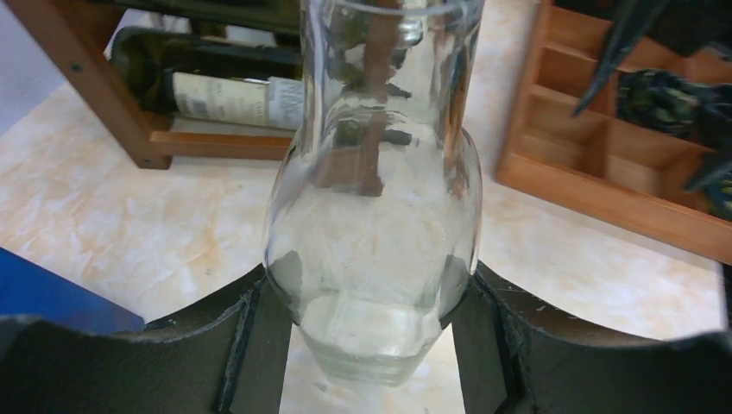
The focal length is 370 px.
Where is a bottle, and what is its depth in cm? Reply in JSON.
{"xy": [205, 78], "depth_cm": 31.9}
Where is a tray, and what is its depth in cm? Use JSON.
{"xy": [606, 167], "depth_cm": 34.8}
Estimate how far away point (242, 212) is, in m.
0.346
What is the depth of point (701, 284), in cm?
34.6
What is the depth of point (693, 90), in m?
0.361
